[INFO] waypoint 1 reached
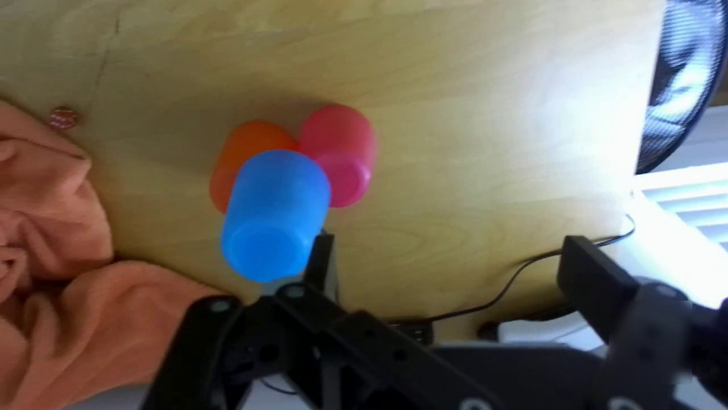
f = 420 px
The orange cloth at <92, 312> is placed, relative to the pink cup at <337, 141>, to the left in this shot.
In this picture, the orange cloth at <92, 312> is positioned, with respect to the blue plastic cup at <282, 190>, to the left.
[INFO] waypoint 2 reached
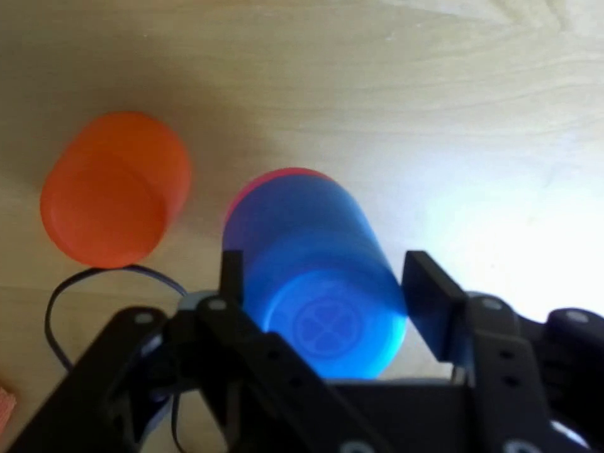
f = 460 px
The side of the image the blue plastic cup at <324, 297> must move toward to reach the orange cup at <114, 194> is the left.
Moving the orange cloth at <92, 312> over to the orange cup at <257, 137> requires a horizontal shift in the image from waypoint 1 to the right.
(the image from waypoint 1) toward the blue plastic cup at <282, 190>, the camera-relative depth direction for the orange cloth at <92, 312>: closer
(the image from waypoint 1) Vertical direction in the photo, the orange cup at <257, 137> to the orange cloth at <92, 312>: down.
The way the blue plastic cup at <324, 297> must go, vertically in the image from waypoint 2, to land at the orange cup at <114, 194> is up.
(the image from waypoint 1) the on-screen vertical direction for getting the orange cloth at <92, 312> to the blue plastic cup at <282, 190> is up
